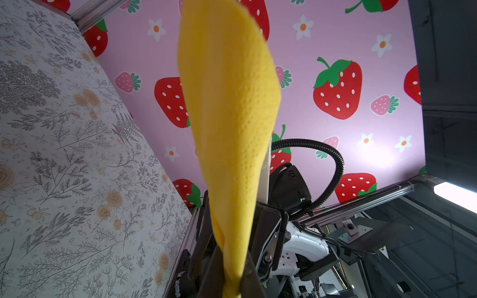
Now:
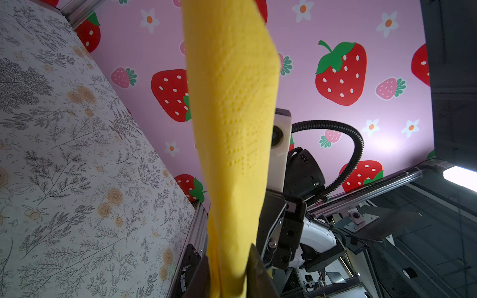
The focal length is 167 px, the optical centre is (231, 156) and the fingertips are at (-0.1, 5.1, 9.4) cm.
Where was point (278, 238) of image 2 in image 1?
[273, 251]
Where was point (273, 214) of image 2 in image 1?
[268, 229]
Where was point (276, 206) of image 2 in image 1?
[270, 220]
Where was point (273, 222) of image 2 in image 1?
[268, 235]
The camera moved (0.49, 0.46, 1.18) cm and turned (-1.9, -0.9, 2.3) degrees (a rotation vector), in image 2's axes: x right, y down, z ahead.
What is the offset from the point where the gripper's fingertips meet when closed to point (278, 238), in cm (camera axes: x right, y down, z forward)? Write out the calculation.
Same point in image 1: (273, 251)
Lens distortion: small
Without the rotation = (273, 251) rotated by (1.9, 0.9, -2.3) degrees = (279, 242)
Disparity in y = 242 - 238 = 4 px, too small to triangulate
Estimated depth ~ 17.5 cm
Right of the camera ~ 4.9 cm
Down from the camera ~ 8.0 cm
Offset = (right, down, depth) - fingertips = (4.9, 8.0, 17.5) - (-0.1, 5.1, 9.4) = (5.0, 2.9, 8.1) cm
Would closing now pinch that exact spot? no
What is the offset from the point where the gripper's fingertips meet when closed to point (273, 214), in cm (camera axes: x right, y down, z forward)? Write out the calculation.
Same point in image 1: (268, 229)
Lens distortion: small
Without the rotation = (268, 229) rotated by (1.9, 0.9, -2.3) degrees = (273, 221)
Disparity in y = 221 - 214 = 7 px, too small to triangulate
Estimated depth ~ 14.7 cm
Right of the camera ~ 3.6 cm
Down from the camera ~ 4.8 cm
Offset = (right, down, depth) - fingertips = (3.6, 4.8, 14.7) - (-0.1, 5.1, 9.4) = (3.7, -0.3, 5.3) cm
Would closing now pinch that exact spot? no
